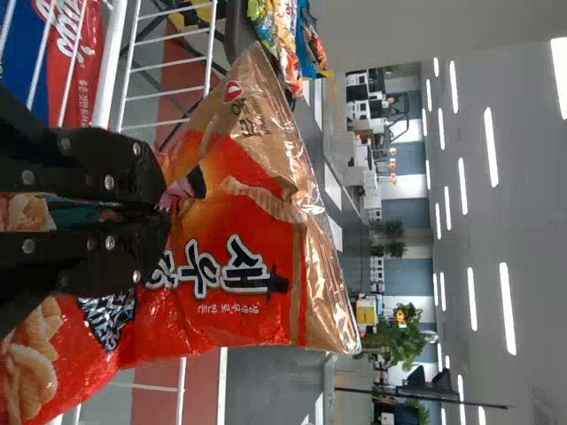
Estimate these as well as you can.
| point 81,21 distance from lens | 284 millimetres |
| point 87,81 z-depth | 285 millimetres |
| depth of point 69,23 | 278 millimetres |
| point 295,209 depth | 161 millimetres |
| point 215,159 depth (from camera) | 169 millimetres |
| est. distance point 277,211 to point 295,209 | 8 millimetres |
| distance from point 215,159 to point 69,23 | 219 millimetres |
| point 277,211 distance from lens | 162 millimetres |
